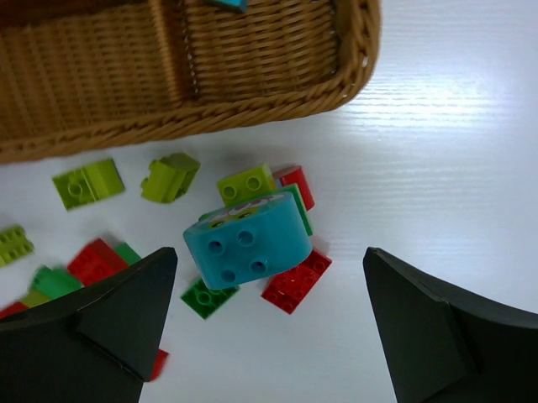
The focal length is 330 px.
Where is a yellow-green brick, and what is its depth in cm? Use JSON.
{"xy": [245, 183], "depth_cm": 20.0}
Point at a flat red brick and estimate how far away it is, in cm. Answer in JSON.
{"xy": [295, 281], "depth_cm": 27.9}
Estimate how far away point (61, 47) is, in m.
0.261
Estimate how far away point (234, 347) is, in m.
0.328
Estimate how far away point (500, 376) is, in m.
0.062
